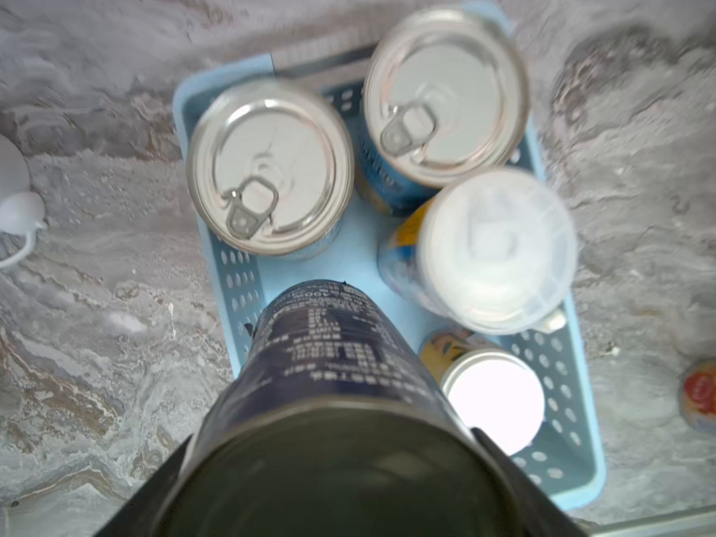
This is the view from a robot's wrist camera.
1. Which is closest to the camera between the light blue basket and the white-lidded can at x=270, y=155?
the white-lidded can
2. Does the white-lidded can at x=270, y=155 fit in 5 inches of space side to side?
yes
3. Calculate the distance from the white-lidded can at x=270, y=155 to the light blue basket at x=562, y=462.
approximately 10.6 inches
